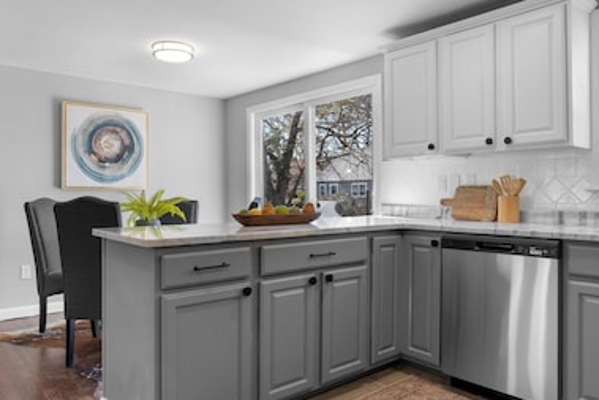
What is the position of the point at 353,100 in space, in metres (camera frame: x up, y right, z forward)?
(0.90, 0.49, 4.55)

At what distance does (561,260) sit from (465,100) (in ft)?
4.08

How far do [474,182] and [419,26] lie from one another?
1.17 meters

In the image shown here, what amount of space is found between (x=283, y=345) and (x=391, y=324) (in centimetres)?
85

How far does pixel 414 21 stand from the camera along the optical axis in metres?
3.43

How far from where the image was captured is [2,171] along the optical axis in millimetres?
4439

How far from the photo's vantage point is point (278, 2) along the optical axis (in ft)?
10.3

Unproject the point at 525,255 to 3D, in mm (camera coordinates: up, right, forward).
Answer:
(-274, 1113, 2397)

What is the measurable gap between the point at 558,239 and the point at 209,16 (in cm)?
255

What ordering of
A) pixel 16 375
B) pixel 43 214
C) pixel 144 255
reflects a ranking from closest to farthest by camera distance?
pixel 144 255
pixel 16 375
pixel 43 214

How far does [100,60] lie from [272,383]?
3344mm

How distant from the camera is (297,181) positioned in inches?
201

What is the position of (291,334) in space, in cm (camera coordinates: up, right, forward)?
(-66, -4, 239)

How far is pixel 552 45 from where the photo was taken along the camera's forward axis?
2.74 metres

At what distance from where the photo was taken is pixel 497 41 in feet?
9.71

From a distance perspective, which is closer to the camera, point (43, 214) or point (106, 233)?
point (106, 233)

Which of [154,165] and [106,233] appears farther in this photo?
[154,165]

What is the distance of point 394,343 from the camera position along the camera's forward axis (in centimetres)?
295

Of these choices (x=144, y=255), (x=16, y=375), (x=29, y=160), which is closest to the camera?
(x=144, y=255)

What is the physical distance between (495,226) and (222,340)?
156 centimetres

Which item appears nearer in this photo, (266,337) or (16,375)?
(266,337)

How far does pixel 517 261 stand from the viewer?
2423 mm

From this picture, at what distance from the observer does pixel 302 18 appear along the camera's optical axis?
11.1 ft
